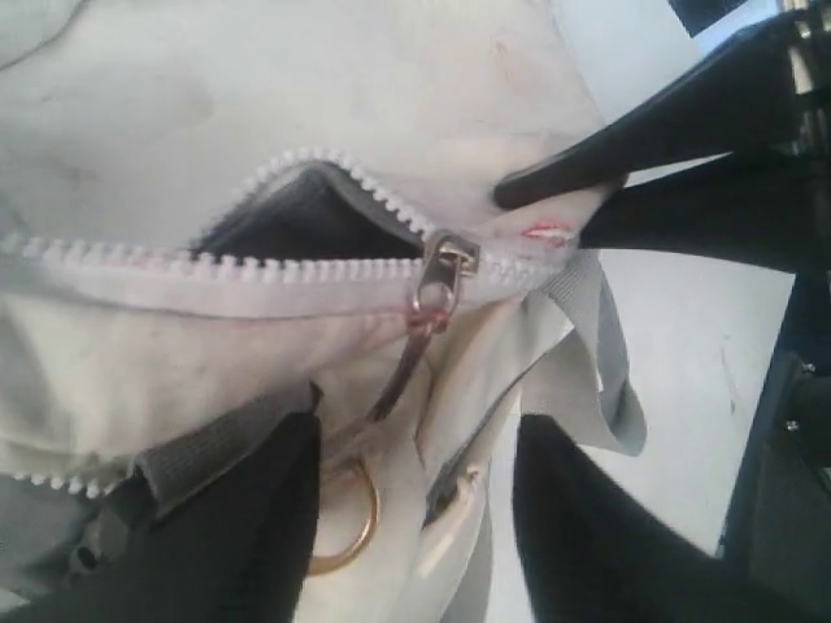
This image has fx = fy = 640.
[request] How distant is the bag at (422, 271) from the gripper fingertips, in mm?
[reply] 35 millimeters, roughly.
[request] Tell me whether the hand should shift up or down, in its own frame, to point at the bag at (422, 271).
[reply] Move the gripper up.
